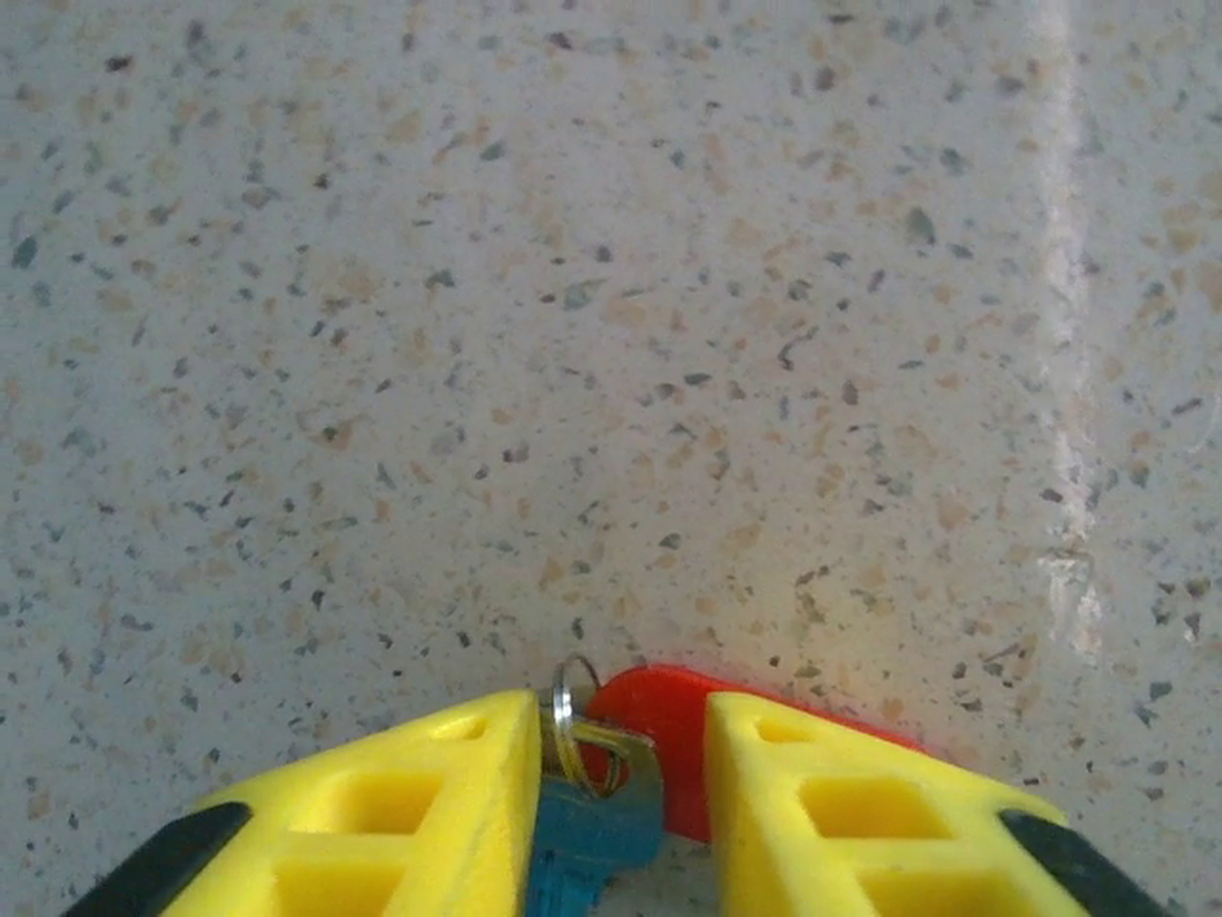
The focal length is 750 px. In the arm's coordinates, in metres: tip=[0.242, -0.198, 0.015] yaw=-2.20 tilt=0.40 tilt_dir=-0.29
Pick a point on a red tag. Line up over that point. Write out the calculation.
Red tag: pixel (673, 723)
Going straight down, the gripper lands at: (625, 717)
Gap right in the image ≈ 0.006 m
Gap up in the image ≈ 0.000 m
Image right, in the arm's axes = (cos(yaw), sin(yaw)) = (cos(-2.20), sin(-2.20)) = (-0.589, -0.808)
Image up, in the arm's axes = (-sin(yaw), cos(yaw)) = (0.808, -0.589)
Move = gap right · image right + gap up · image up = 0.006 · (-0.589, -0.808) + 0.000 · (0.808, -0.589) = (-0.004, -0.005) m
Goal = tip + move = (0.242, -0.198) + (-0.004, -0.005) = (0.238, -0.203) m
Distance to move = √((-0.004)² + (-0.005)²) = 0.006 m
Lined up before moving (within 0.02 m)? 0.006 < 0.02, so yes
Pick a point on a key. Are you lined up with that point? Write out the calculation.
Key: pixel (608, 826)
Going straight down, the gripper lands at: (625, 717)
Gap right in the image ≈ -0.002 m
Gap up in the image ≈ -0.015 m
Image right, in the arm's axes = (cos(yaw), sin(yaw)) = (cos(-2.20), sin(-2.20)) = (-0.589, -0.808)
Image up, in the arm's axes = (-sin(yaw), cos(yaw)) = (0.808, -0.589)
Move = gap right · image right + gap up · image up = -0.002 · (-0.589, -0.808) + (-0.015) · (0.808, -0.589) = (-0.011, 0.010) m
Goal = tip + move = (0.242, -0.198) + (-0.011, 0.010) = (0.231, -0.188) m
Distance to move = √((-0.011)² + 0.010²) = 0.015 m
Lined up (within 0.02 m)? 0.015 < 0.02, so yes
